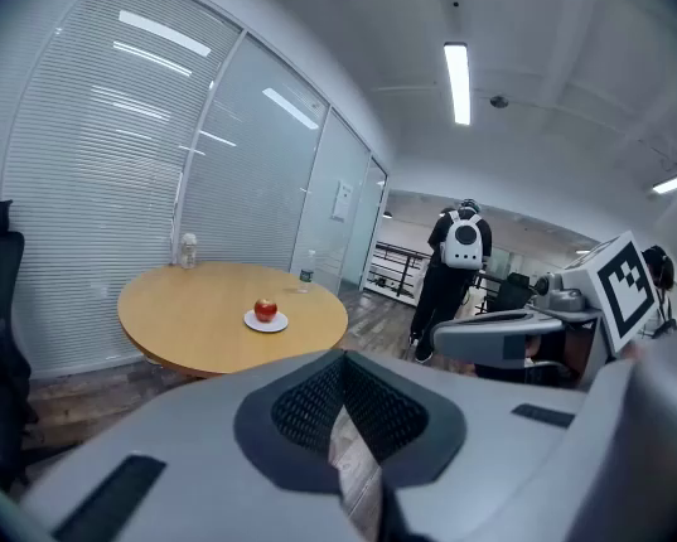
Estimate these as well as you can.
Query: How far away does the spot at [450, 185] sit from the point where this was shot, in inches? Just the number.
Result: 112.4
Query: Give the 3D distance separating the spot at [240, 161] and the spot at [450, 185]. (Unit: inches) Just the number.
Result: 128.4
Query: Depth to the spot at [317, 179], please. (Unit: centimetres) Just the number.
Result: 179.0
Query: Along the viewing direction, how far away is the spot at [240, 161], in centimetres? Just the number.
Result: 110.7
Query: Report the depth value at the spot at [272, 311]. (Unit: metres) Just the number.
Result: 0.629
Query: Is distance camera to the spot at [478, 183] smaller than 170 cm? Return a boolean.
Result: false
